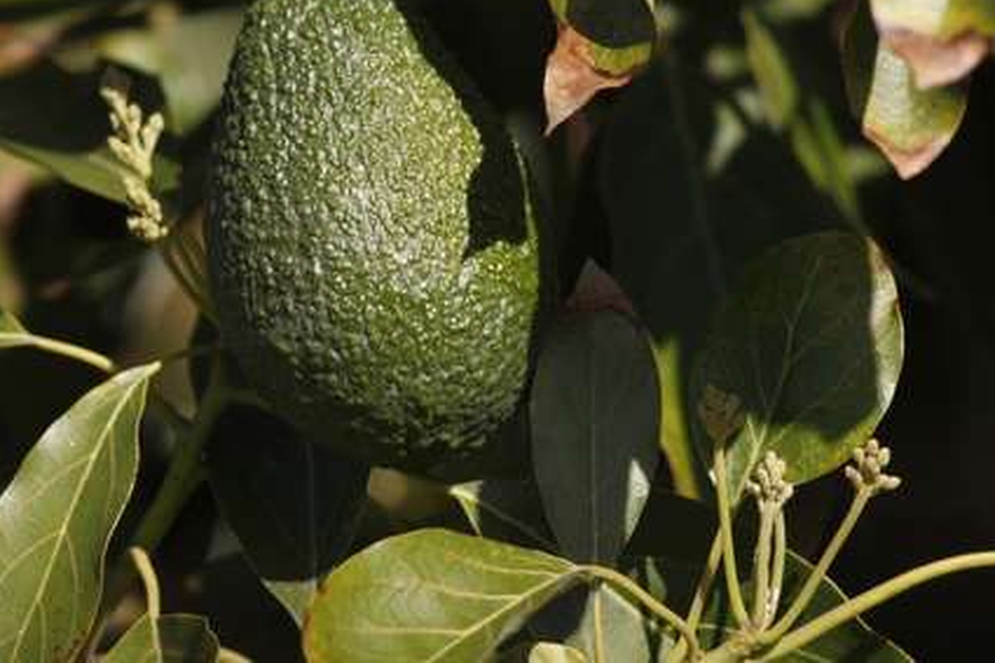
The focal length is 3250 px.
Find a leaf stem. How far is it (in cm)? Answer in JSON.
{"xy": [726, 535], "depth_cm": 61.3}
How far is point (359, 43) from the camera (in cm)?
63.8
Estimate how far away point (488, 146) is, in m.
0.639
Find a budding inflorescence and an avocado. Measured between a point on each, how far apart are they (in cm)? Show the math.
Budding inflorescence: at (134, 158), depth ≈ 66.3 cm
Avocado: at (373, 235), depth ≈ 62.7 cm
Difference in the image plane ≈ 5.2 cm
Depth difference = 66.3 - 62.7 = 3.6 cm
Distance = √(difference in the image plane² + depth difference²) = √(5.2² + 3.6²) = 6.3 cm
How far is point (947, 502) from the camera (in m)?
1.026
